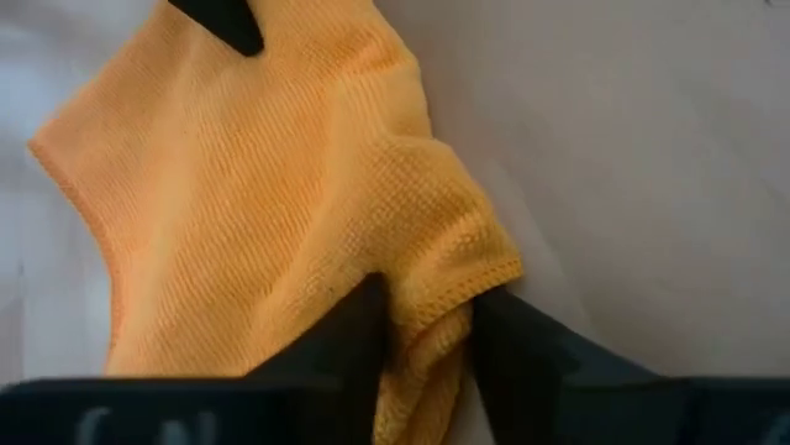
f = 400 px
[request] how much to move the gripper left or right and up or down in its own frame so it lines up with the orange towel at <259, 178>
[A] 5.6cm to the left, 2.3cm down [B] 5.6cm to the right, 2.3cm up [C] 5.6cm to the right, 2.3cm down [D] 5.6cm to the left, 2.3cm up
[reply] D
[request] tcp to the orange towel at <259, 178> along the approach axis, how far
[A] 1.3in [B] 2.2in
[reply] A
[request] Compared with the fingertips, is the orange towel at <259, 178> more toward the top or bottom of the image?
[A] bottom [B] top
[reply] B
